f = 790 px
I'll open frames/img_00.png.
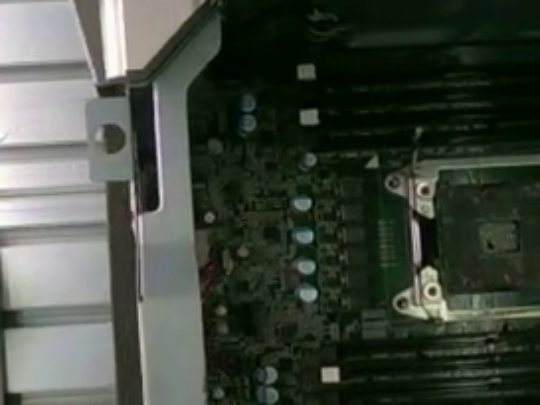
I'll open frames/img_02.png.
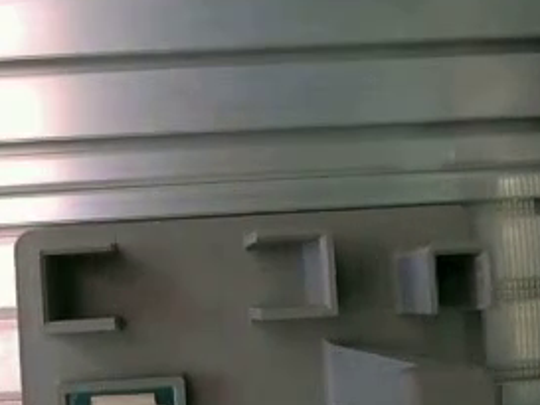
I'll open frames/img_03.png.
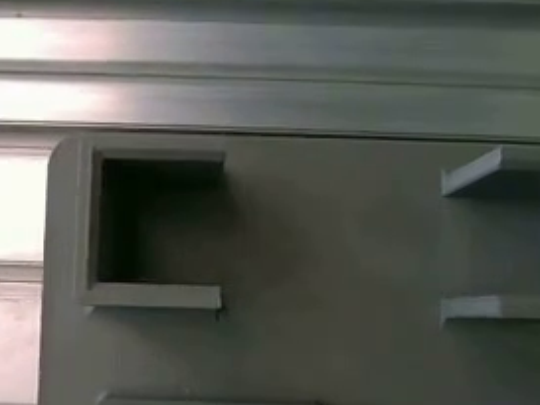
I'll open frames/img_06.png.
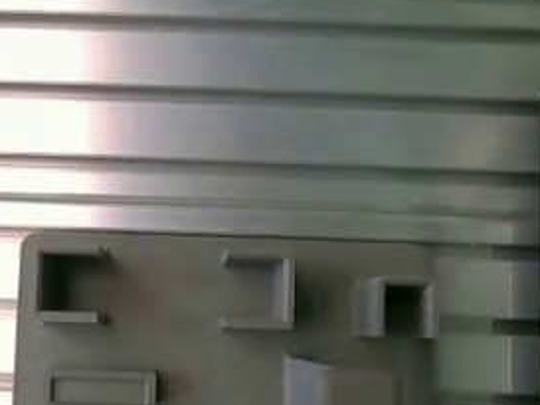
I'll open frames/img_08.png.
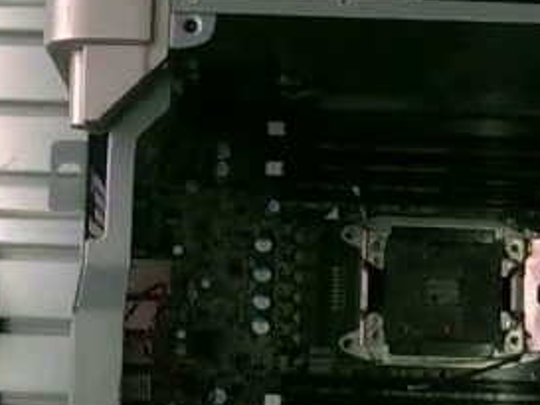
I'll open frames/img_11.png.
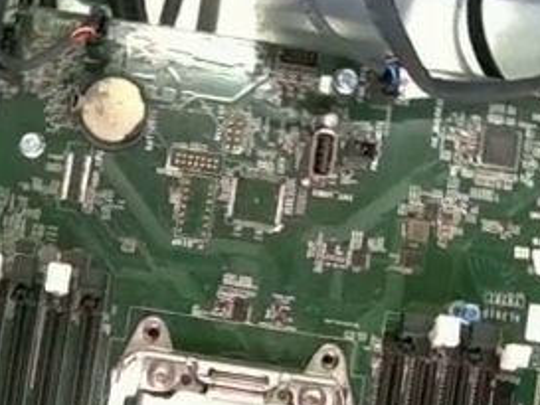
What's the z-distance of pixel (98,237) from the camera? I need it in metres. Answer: 0.240 m.
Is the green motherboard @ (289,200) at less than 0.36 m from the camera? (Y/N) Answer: Y.
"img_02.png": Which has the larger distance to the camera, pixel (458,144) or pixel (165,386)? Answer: Pixel (458,144).
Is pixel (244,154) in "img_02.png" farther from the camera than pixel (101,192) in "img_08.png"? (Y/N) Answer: Y.
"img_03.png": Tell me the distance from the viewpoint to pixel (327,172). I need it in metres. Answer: 0.219 m.
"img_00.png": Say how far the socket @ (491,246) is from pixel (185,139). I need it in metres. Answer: 0.199 m.
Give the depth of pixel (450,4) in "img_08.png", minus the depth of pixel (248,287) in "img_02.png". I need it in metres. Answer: -0.096 m.
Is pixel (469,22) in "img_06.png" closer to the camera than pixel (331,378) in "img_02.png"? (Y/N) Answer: N.
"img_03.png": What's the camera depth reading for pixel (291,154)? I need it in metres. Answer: 0.219 m.
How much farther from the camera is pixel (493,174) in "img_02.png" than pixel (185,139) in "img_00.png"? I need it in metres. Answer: 0.172 m.
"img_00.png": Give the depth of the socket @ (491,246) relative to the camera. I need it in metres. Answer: 0.377 m.
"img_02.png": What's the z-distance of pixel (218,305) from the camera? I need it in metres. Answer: 0.366 m.
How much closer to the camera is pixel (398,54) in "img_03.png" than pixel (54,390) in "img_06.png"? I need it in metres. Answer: 0.153 m.
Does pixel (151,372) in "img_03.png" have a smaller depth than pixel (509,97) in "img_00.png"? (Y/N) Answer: Y.
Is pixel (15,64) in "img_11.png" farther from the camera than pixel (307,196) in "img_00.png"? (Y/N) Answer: N.
